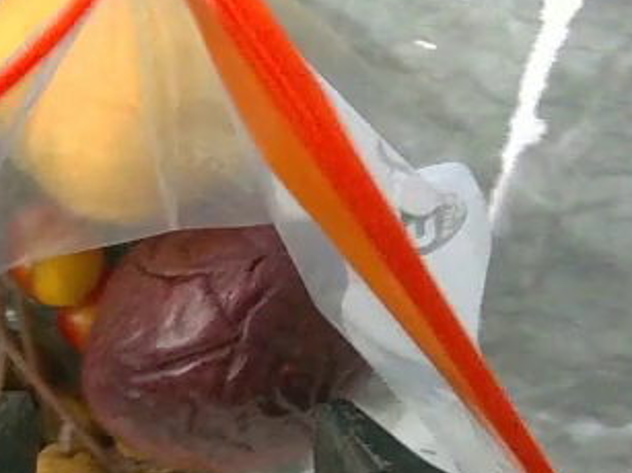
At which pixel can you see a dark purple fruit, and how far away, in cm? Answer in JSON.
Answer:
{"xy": [213, 342], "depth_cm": 15.5}

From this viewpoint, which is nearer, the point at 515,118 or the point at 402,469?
the point at 402,469

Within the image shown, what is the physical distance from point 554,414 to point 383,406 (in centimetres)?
3.4

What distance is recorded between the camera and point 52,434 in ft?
0.60

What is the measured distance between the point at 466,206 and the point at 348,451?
0.07m

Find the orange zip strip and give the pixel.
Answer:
[293,175]

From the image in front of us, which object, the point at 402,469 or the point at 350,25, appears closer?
the point at 402,469

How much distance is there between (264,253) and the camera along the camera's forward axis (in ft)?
0.52

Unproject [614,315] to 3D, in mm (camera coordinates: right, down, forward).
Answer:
(55, 15, 159)

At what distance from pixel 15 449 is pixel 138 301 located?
42mm

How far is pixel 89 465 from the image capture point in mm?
181

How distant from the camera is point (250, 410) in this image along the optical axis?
157mm

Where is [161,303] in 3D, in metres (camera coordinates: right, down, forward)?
(-0.031, 0.013, 0.158)

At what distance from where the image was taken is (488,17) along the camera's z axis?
17.0cm

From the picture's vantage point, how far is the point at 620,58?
0.518 ft

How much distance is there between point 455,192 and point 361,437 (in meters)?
0.07

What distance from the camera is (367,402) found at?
0.17 m

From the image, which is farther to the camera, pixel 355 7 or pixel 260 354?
pixel 355 7

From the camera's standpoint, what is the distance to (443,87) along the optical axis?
0.17 meters
